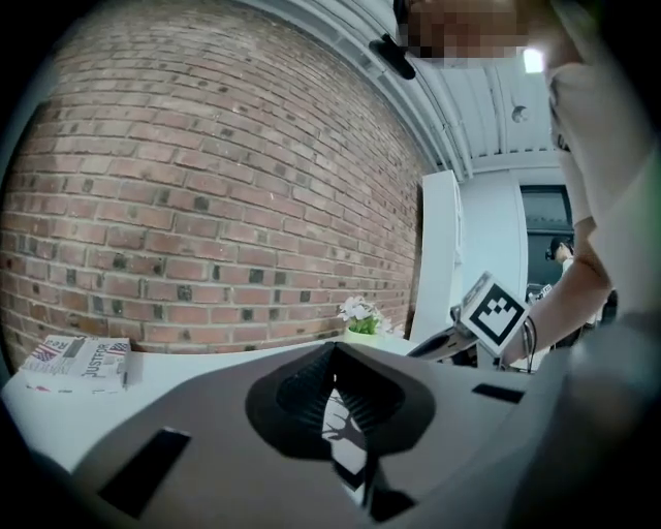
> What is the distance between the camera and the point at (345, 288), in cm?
67.9 centimeters
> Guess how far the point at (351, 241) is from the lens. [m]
0.687 meters
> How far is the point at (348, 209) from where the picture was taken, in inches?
26.2 inches
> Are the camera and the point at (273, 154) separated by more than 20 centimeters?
Yes
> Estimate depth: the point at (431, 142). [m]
1.279 meters
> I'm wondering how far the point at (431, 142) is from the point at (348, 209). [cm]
163.7 centimeters
